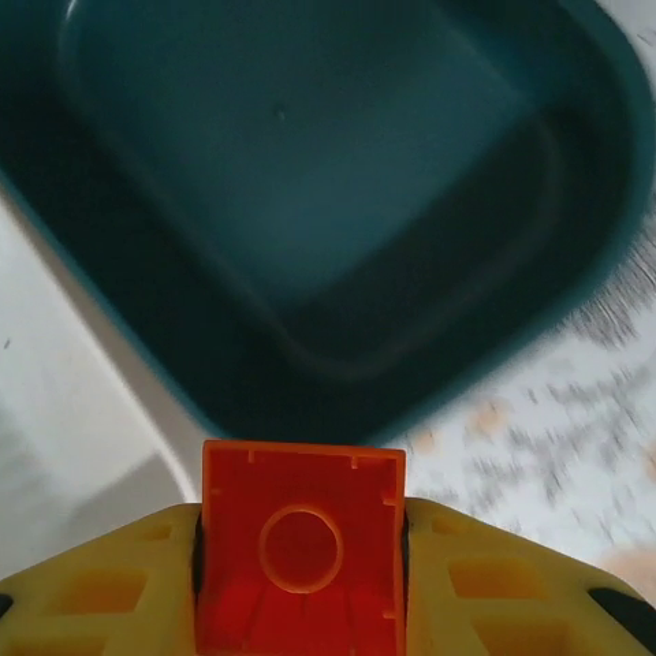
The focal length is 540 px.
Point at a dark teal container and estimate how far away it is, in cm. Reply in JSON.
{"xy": [328, 204], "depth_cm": 21.7}
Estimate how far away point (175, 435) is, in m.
0.202
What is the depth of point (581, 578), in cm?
6.5
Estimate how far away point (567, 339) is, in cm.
19.7
